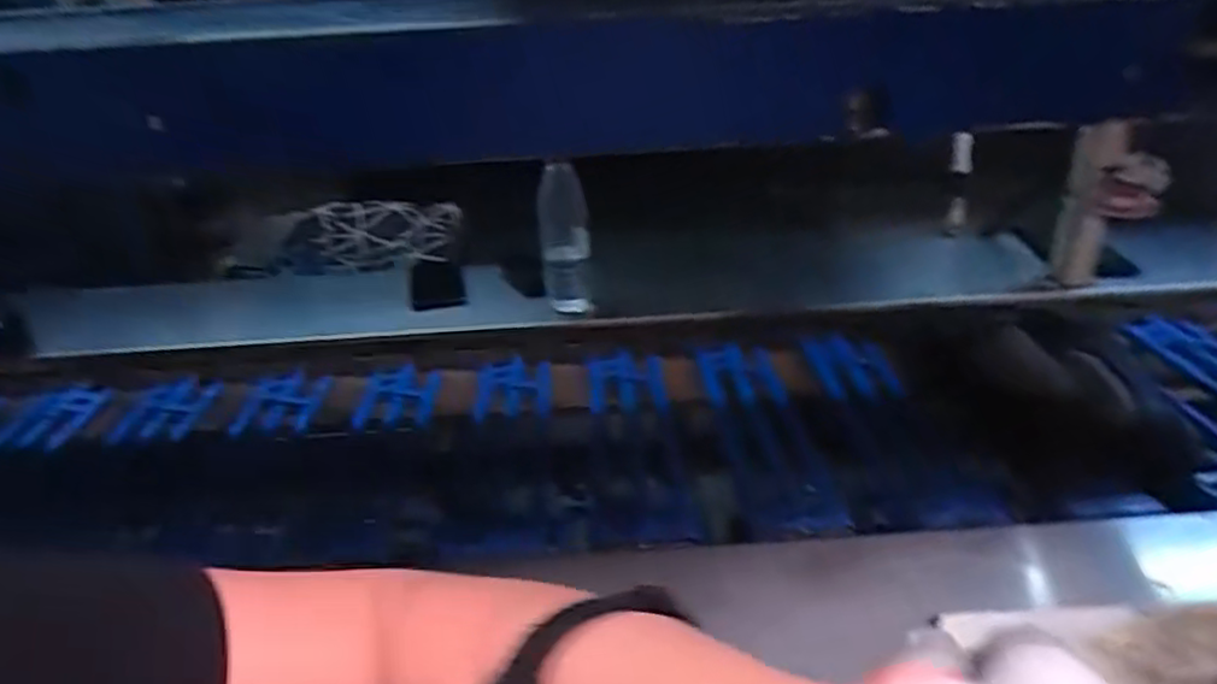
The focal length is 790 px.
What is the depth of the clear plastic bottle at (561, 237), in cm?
105.2
